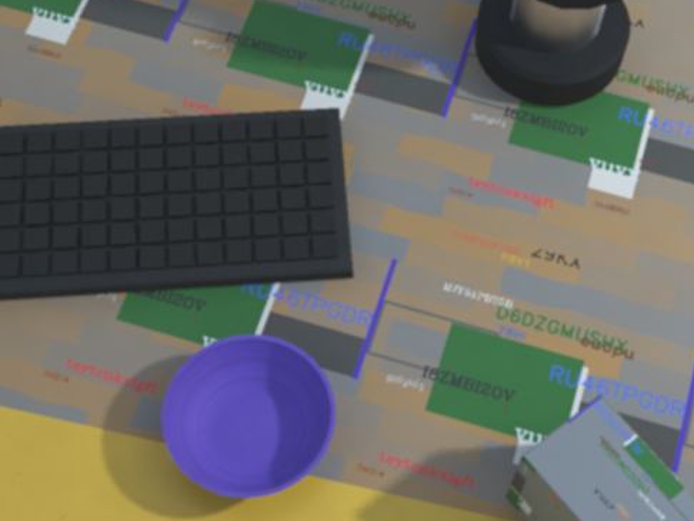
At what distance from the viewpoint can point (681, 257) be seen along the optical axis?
0.87 metres

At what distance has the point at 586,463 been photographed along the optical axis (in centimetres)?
71.9

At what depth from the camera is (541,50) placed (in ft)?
2.98

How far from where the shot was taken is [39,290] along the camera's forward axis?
84.5cm

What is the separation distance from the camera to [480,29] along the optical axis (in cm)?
91.9

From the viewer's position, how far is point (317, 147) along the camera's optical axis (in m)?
0.89

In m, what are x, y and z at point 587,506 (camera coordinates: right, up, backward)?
(0.134, -0.137, -0.707)

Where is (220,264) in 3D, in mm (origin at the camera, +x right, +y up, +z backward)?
(-83, -3, -851)

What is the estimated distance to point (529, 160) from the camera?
0.91m

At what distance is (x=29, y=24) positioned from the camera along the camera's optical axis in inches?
37.71

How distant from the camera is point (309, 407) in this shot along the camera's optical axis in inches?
31.83

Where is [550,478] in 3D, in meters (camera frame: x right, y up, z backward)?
(0.114, -0.123, -0.715)
